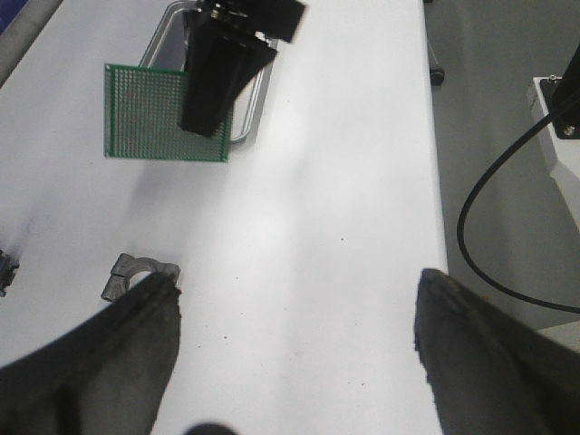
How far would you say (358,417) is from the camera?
29.6cm

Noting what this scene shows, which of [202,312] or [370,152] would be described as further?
[370,152]

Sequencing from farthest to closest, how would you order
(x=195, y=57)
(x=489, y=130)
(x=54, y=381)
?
(x=489, y=130) > (x=195, y=57) > (x=54, y=381)

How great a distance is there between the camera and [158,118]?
0.956ft

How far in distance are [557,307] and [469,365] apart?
499mm

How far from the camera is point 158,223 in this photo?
1.300 feet

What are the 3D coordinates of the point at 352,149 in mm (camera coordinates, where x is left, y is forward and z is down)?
(-60, 432, -47)

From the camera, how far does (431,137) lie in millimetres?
434

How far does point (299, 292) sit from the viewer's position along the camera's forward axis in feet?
1.147

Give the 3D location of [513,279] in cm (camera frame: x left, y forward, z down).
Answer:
(-55.2, 111.1, 20.4)

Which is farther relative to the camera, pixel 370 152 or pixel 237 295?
pixel 370 152

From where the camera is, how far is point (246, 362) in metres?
0.321

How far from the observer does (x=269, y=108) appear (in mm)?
473

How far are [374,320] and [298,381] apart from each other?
0.071 meters

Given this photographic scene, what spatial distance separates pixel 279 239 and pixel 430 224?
128 mm

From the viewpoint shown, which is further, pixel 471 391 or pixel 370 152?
pixel 370 152

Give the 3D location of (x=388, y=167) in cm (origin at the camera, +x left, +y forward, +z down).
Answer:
(-9.1, 41.5, -2.8)

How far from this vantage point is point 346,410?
29.9cm

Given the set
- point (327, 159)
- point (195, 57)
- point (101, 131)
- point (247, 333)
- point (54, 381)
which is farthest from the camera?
point (101, 131)

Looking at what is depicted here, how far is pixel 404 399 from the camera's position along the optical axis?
30.0 centimetres

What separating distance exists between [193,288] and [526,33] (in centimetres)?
174.9

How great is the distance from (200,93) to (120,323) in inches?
8.57

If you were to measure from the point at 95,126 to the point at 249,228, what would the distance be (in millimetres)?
216
